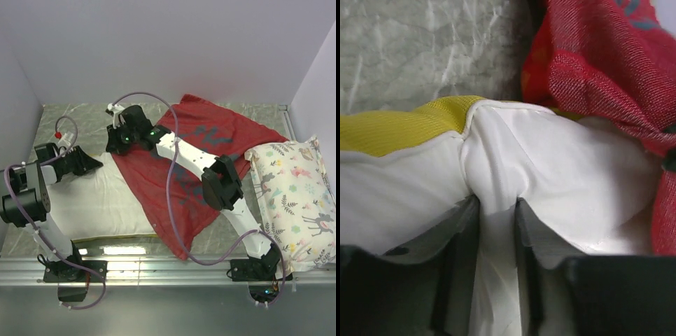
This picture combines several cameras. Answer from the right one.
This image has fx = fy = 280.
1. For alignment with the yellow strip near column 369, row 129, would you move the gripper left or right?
left
